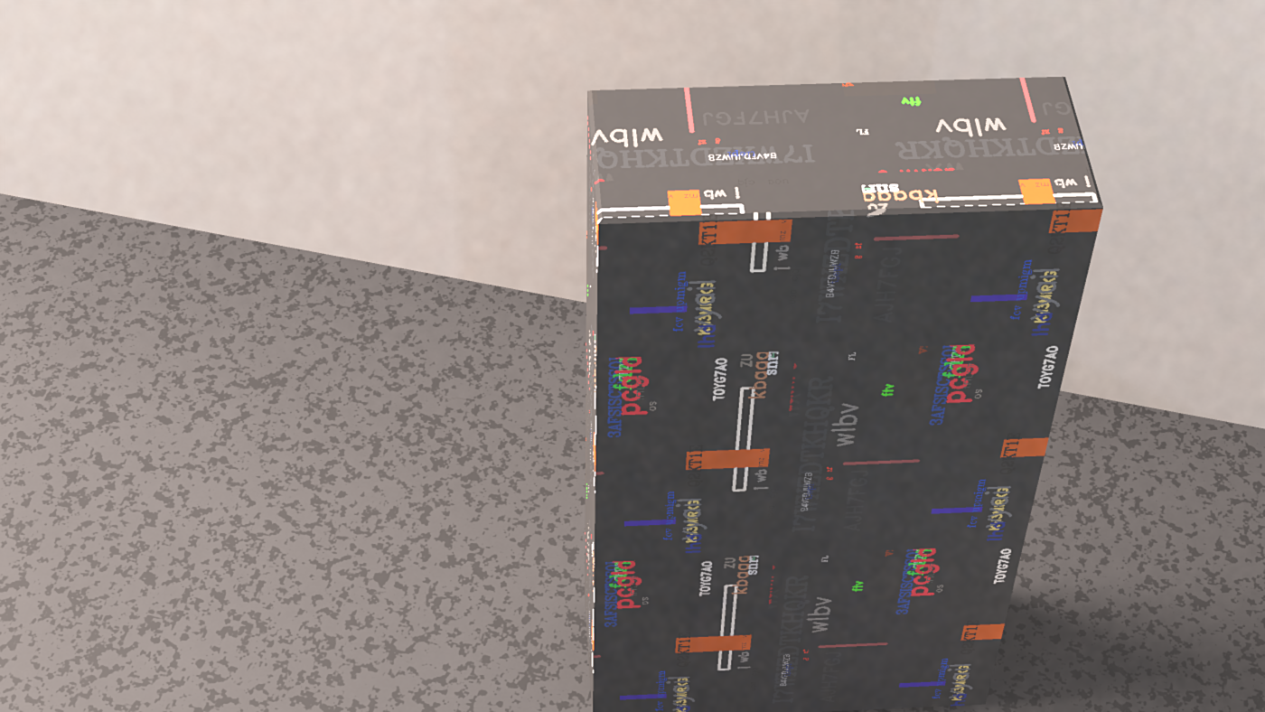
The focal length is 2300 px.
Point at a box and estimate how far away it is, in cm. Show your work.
Pixel: (820, 383)
Endpoints: (585, 394), (1058, 394)
Size in the image = 1058 - 585 = 473 px
True size: about 9.6 cm
Distance from the camera = focal length * true size / size in the image = 2300 * 9.6 / 473 = 46.7 cm
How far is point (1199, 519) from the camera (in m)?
0.588
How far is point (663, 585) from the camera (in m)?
0.504
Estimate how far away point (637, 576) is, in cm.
50.1
